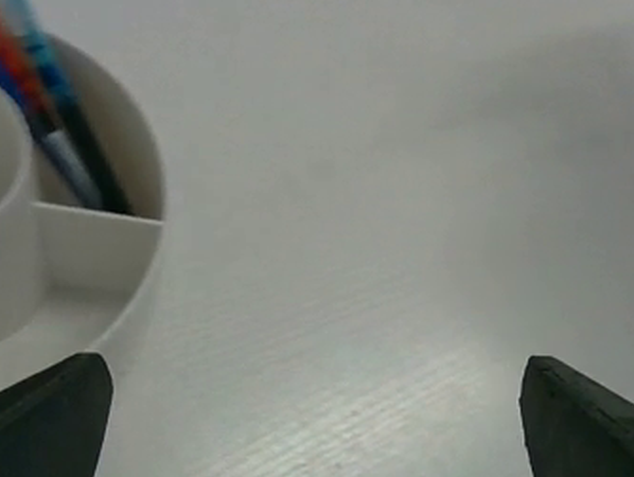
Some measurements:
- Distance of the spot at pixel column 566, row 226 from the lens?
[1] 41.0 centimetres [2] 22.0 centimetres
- 1
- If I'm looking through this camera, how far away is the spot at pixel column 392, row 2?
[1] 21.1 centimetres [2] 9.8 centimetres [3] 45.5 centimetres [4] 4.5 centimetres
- 3
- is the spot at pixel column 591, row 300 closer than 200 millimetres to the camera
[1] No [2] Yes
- 1
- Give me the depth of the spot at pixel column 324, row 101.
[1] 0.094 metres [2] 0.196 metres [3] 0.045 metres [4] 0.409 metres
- 4
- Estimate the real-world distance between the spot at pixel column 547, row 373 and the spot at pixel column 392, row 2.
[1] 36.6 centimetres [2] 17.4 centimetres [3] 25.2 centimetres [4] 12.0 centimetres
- 1
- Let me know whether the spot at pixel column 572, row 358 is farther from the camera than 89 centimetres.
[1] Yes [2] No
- 2
